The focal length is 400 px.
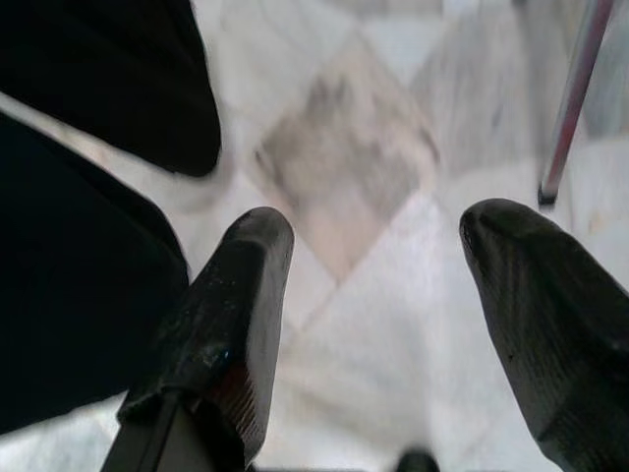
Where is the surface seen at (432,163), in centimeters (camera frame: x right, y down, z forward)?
(20.6, -11.8, 68.7)

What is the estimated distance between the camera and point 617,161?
624mm

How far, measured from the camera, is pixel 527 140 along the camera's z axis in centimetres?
66.0

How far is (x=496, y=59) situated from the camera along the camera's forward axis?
70.6 cm

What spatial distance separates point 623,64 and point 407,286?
51.5 cm

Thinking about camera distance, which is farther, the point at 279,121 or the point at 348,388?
the point at 279,121

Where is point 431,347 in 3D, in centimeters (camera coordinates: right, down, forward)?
(18.4, 18.2, 61.9)

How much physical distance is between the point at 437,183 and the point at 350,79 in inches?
10.67

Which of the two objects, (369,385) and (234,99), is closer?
(369,385)

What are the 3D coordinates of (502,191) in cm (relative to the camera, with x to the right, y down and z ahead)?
(31.1, -6.7, 65.2)

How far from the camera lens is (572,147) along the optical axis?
0.645 m

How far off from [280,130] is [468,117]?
346mm

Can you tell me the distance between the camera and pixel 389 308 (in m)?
0.648

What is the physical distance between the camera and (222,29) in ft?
2.886

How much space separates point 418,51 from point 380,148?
209 millimetres

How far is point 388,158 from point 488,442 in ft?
1.557

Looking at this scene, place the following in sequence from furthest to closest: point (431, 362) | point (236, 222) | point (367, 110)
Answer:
1. point (367, 110)
2. point (431, 362)
3. point (236, 222)

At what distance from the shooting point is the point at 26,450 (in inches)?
30.62

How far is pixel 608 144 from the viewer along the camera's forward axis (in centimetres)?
63.3

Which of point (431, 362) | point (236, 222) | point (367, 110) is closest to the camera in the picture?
point (236, 222)

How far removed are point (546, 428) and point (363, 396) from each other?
0.604m

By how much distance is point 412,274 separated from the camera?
65.2cm
